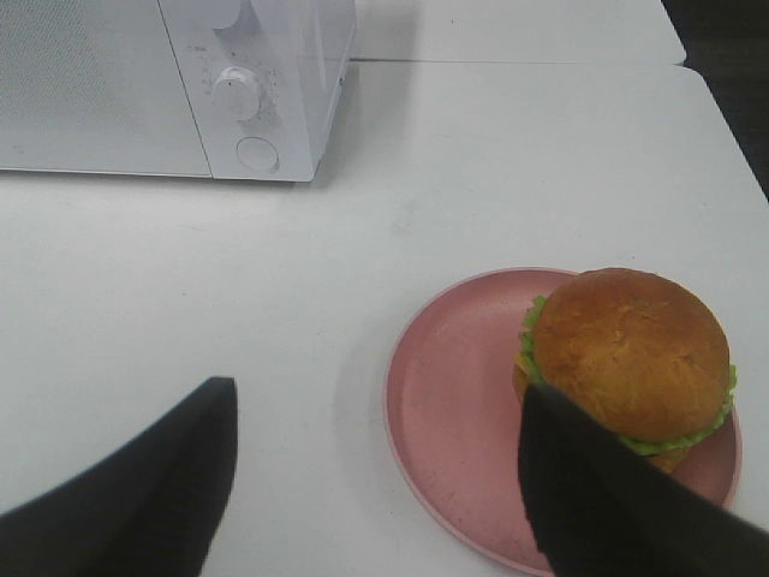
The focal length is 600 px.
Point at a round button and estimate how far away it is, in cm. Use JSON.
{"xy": [257, 153], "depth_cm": 51.6}
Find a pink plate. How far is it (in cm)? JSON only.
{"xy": [452, 409], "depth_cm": 38.9}
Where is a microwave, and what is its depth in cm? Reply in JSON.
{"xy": [212, 89], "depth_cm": 47.3}
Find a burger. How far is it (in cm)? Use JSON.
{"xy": [623, 339], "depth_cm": 30.6}
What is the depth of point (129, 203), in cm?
54.7
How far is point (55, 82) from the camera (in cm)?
48.7
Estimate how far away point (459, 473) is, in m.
0.36
